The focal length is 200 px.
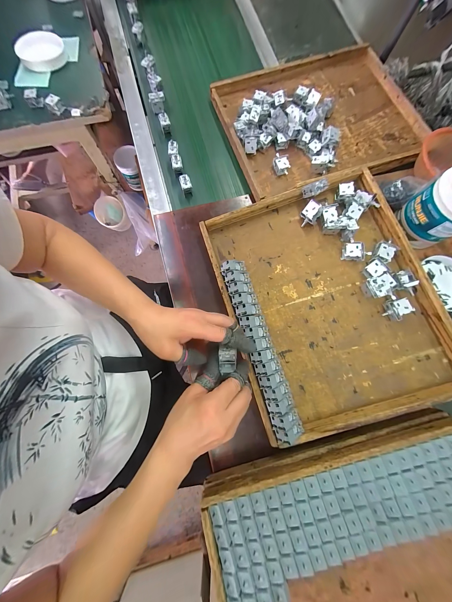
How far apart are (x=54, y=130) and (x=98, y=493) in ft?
2.716

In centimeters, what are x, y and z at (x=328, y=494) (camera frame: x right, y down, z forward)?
(17.2, 32.7, 34.5)

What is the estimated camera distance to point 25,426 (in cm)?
17.4

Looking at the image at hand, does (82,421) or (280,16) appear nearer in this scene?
(82,421)

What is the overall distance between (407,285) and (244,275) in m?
0.316

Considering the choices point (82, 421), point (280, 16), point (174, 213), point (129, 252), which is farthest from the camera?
point (129, 252)

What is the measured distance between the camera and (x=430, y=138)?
46.6 cm

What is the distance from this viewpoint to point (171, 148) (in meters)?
0.517

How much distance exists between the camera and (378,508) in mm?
338

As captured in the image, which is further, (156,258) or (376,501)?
(156,258)

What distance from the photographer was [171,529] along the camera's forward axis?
952 millimetres

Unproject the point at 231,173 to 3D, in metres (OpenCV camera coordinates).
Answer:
(0.024, -0.552, 0.882)

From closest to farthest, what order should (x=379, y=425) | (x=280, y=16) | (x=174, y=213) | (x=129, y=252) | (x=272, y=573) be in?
(x=272, y=573), (x=379, y=425), (x=174, y=213), (x=280, y=16), (x=129, y=252)

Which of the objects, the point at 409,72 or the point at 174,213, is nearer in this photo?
the point at 174,213

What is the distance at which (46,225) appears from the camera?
0.290m

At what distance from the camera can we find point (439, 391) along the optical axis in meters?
0.375

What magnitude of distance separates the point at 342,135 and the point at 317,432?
0.713 meters

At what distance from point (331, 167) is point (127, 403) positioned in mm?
670

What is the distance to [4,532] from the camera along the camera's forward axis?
149mm

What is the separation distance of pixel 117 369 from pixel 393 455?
1.591 feet

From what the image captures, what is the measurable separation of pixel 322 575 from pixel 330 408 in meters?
0.260

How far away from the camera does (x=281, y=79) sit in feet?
1.848

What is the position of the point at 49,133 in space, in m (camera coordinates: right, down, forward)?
(-0.467, -0.444, 0.542)
